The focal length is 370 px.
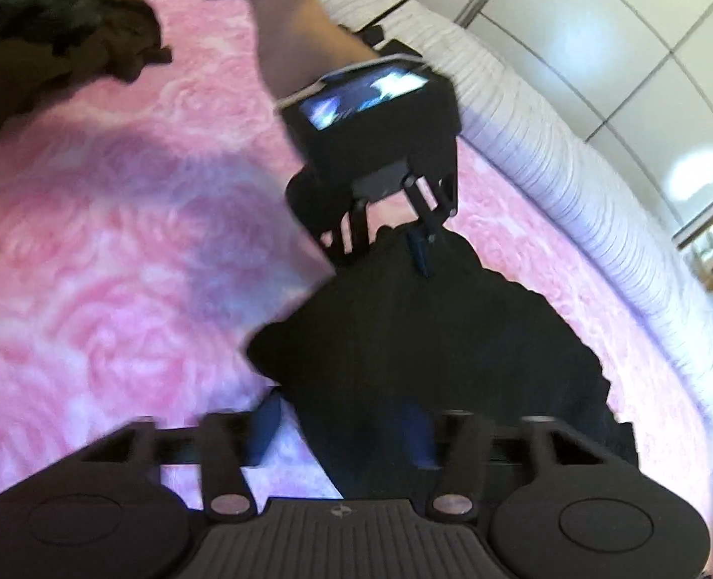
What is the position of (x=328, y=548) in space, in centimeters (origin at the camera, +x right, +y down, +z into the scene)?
(-0.4, 3.8, 4.5)

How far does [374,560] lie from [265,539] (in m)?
0.02

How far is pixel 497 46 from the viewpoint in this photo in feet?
4.90

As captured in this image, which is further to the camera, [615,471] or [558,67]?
[558,67]

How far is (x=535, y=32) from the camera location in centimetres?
135.4

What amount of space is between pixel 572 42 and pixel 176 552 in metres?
2.08

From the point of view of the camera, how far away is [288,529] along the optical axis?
0.160 ft

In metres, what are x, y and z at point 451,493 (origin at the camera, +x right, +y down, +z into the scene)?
(0.018, 0.037, 0.059)

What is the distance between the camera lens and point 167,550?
0.04m

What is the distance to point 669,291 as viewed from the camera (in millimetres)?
556

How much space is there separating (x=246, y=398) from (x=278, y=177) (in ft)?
0.68

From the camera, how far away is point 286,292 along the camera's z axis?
26.6 centimetres

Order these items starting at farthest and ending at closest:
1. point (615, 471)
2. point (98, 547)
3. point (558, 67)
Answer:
point (558, 67), point (615, 471), point (98, 547)

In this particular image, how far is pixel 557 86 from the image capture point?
57.19 inches

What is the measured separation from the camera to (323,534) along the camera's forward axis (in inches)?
1.91

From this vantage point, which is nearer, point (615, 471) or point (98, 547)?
point (98, 547)

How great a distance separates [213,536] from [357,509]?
0.03 metres
